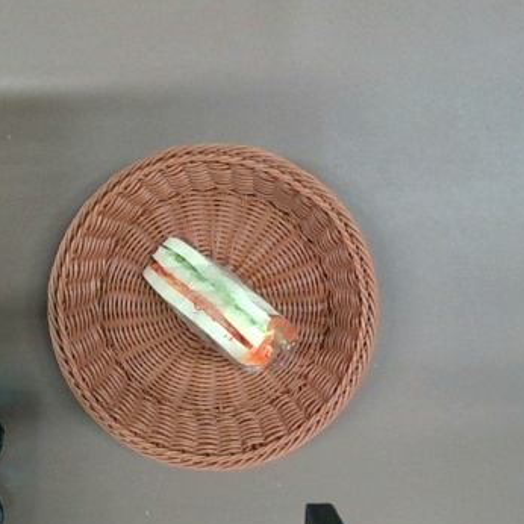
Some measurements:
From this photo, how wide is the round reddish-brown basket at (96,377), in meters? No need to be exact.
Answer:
approximately 0.29 m
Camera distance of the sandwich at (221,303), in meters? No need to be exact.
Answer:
approximately 0.47 m
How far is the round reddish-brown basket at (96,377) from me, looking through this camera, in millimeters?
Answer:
approximately 551 mm
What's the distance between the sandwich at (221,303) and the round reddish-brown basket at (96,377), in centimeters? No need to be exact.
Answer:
approximately 16 cm
